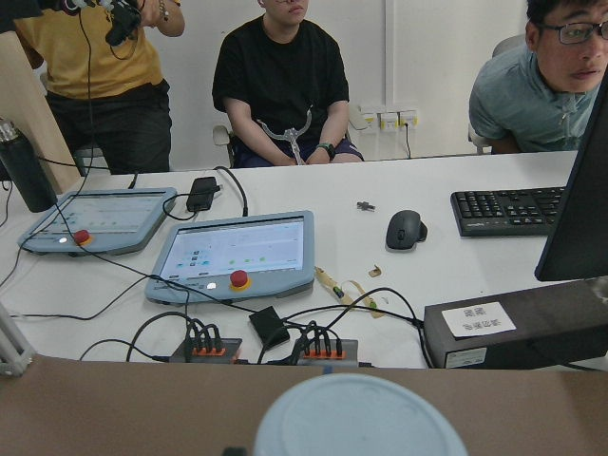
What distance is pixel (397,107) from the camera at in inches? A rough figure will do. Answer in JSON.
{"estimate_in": 90}
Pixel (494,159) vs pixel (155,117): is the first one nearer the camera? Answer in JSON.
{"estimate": true}
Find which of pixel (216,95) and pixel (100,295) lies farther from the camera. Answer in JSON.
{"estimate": "pixel (216,95)"}
